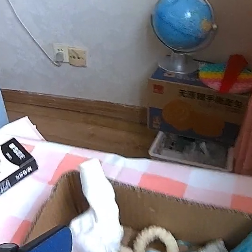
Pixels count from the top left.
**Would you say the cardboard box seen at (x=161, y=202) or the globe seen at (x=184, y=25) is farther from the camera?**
the globe

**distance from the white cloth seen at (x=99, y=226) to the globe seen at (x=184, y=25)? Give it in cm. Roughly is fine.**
~76 centimetres

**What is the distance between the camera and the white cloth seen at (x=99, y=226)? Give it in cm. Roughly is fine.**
~22 centimetres

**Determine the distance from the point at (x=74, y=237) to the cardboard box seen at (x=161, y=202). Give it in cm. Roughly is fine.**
~8 centimetres

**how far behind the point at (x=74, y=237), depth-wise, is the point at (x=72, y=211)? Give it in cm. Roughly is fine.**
~7 centimetres

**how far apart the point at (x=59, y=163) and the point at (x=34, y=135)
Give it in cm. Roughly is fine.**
~13 centimetres

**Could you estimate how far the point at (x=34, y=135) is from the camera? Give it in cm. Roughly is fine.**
~49 centimetres

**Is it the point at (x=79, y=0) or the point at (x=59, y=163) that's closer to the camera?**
the point at (x=59, y=163)

